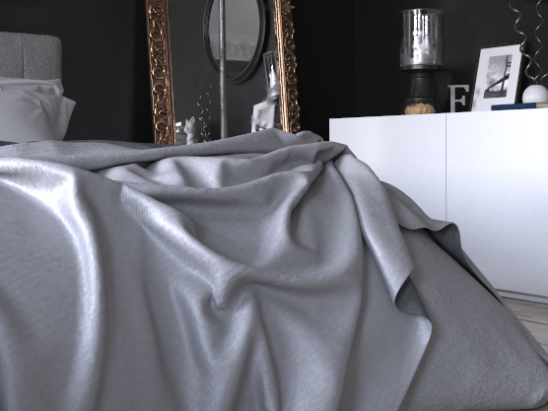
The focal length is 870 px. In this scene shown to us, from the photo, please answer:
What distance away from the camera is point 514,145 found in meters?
3.93

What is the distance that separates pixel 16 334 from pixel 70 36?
10.7 feet

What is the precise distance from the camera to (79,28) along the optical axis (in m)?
4.71

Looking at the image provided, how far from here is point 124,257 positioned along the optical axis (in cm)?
191

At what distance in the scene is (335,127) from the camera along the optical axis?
4984mm

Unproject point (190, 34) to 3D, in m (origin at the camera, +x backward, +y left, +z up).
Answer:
(-4.98, 0.47, 0.97)

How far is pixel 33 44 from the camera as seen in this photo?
441 cm

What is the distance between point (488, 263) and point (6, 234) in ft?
9.08

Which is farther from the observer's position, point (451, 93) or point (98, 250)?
point (451, 93)

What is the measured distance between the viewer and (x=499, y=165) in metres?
4.01

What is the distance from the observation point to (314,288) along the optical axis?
6.63 ft

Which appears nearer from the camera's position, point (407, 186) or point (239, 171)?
point (239, 171)

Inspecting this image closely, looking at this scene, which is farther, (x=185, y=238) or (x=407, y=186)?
(x=407, y=186)

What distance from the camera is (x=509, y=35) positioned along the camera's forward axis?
4736 mm

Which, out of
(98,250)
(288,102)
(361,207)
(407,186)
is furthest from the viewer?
(288,102)

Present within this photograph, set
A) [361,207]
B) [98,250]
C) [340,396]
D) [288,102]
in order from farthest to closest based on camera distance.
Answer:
[288,102]
[361,207]
[340,396]
[98,250]

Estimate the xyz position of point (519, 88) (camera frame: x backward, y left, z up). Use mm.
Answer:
(-4597, -1320, 630)

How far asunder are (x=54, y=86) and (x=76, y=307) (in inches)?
113

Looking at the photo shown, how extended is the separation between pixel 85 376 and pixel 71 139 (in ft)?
10.4

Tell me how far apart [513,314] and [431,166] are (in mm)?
1888

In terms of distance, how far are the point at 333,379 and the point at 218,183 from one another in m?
0.58

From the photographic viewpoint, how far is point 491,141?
4.04m

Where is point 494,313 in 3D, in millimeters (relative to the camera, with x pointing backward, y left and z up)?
(-2365, -604, -298)
